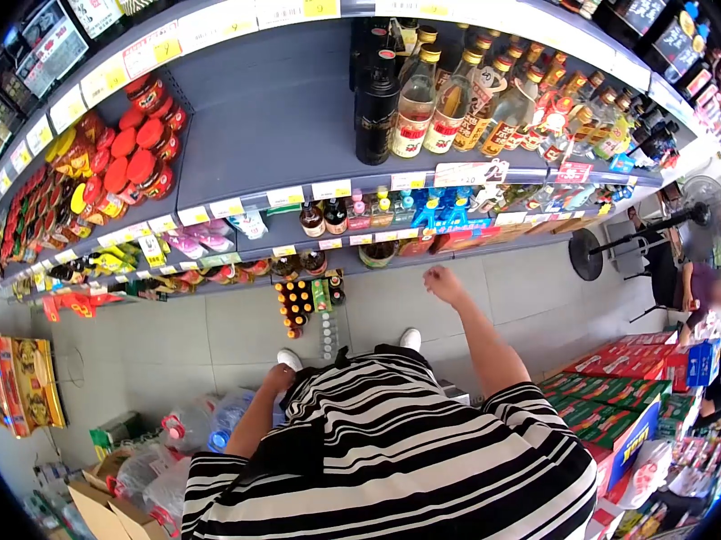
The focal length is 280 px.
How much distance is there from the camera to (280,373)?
0.623 m

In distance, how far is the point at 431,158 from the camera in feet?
1.735

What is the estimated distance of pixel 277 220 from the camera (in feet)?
2.909

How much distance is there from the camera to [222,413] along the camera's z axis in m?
0.955

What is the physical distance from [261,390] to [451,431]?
16.58 inches

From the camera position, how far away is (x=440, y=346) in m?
1.470

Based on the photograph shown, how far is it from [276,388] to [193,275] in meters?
0.782

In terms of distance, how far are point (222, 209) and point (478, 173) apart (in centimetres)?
55.9

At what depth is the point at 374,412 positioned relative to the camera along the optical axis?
298 millimetres

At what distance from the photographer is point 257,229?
32.32 inches

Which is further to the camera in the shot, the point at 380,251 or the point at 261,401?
the point at 380,251

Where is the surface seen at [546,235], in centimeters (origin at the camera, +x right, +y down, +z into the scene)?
(108.2, -19.6, 134.1)

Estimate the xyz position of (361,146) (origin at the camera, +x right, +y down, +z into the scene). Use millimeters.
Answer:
(2, -232, 485)

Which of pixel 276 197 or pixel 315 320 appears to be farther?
pixel 315 320

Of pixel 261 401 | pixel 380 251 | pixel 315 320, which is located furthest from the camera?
pixel 315 320

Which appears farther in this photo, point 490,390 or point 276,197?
point 276,197

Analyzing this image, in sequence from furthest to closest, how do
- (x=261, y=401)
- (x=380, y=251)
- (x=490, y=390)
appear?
(x=380, y=251) > (x=261, y=401) > (x=490, y=390)

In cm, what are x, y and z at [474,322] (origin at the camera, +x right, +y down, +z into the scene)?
(21.2, 9.9, 47.9)

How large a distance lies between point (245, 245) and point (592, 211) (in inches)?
59.48

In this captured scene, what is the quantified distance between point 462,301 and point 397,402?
274 mm

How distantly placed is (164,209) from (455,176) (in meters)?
0.646

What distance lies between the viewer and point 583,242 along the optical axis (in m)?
1.446

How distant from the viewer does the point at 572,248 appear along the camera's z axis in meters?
1.439
